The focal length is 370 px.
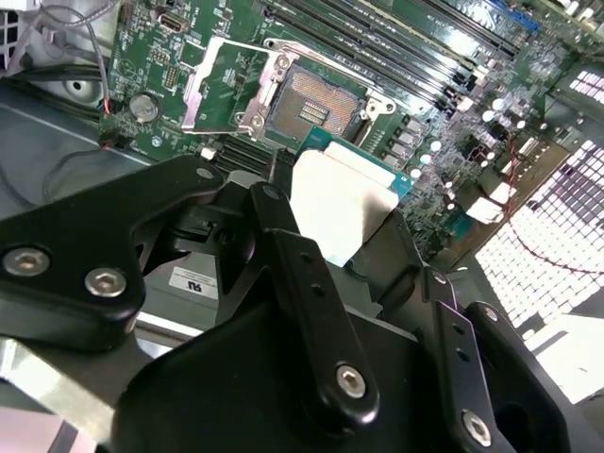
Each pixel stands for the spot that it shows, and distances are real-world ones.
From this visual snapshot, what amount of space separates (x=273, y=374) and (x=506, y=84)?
27.5 cm

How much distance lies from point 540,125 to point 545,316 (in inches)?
5.45

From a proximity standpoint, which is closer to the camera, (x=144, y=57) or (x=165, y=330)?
(x=165, y=330)

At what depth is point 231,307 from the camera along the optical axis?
0.326 ft

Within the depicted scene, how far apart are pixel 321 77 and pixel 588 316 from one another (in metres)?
0.213

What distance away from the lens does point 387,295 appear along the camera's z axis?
133 mm

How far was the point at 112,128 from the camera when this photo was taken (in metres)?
0.283

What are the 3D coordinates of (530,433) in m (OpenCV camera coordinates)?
(0.054, 0.049, 0.086)

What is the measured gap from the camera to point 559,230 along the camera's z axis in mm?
241

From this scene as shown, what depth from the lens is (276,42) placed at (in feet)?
0.810

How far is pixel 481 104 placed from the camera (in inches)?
10.52

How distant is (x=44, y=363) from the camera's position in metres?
0.057

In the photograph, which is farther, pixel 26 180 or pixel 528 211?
pixel 528 211

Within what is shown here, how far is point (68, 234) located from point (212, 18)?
22.1cm

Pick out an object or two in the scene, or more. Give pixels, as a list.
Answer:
- cpu cover (198,90)

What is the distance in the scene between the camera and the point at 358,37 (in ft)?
0.796

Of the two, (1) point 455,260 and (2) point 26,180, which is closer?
(2) point 26,180

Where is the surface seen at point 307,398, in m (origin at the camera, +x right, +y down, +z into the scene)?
(0.001, 0.029, 0.061)
